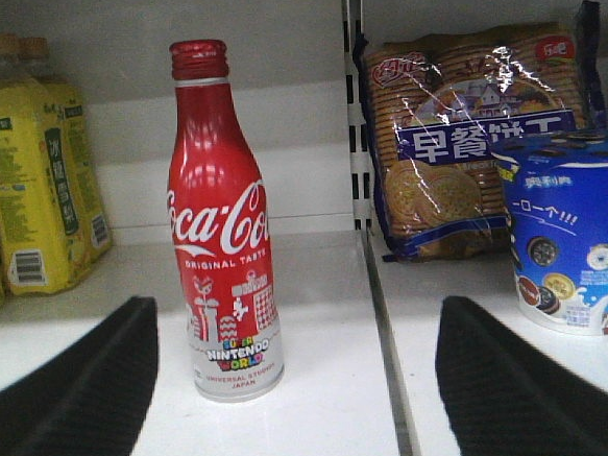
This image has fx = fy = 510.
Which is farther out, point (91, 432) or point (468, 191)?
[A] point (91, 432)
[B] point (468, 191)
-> B
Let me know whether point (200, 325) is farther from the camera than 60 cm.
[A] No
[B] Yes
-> A
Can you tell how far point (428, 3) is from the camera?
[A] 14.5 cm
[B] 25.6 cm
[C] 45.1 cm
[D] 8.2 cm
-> C
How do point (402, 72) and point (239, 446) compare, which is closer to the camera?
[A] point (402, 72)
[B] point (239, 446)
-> B
